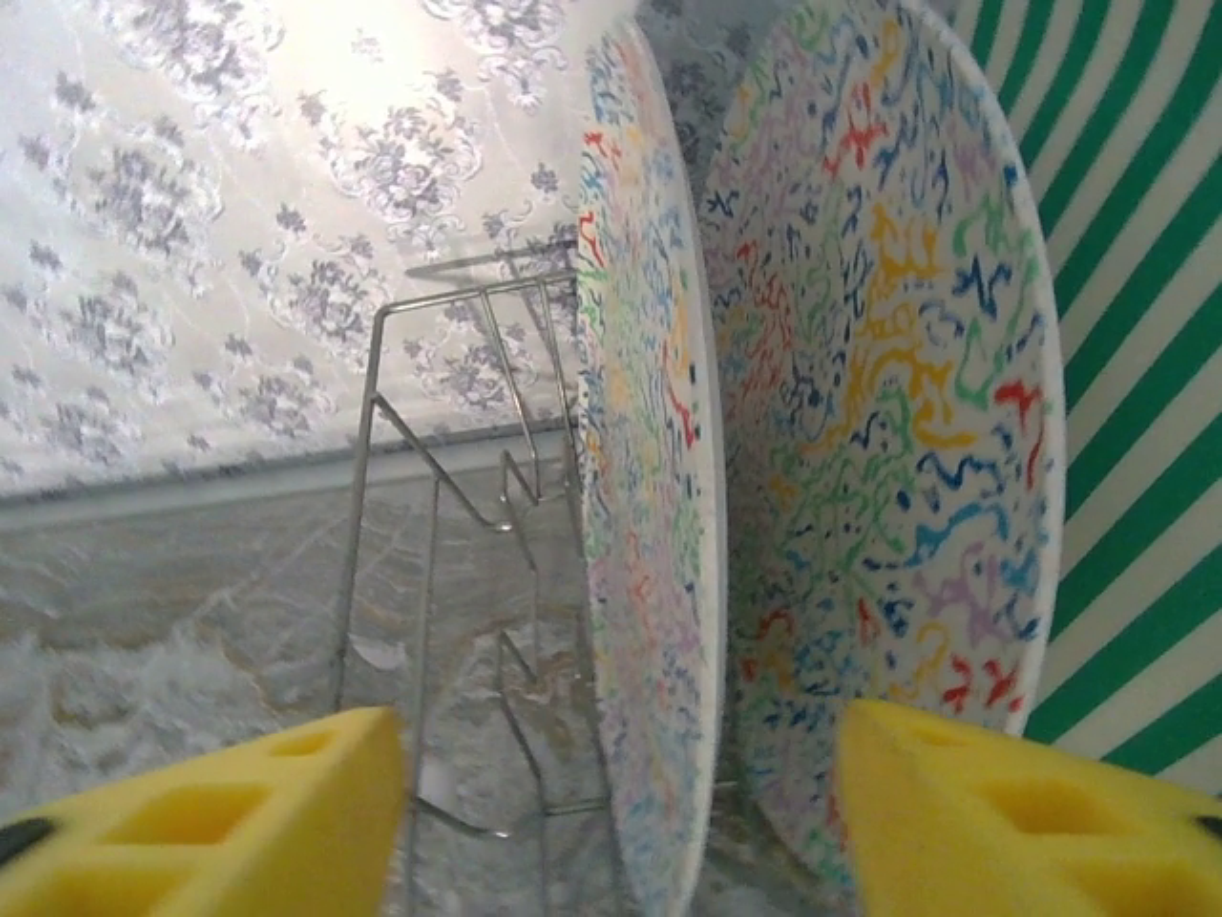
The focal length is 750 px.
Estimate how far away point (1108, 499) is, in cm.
17.8
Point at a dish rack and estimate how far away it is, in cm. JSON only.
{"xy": [524, 495], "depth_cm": 40.2}
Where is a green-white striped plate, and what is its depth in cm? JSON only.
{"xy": [1110, 94], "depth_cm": 17.5}
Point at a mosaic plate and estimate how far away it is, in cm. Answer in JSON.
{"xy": [888, 354], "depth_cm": 18.0}
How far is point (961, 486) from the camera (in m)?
0.149
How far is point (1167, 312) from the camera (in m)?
0.162
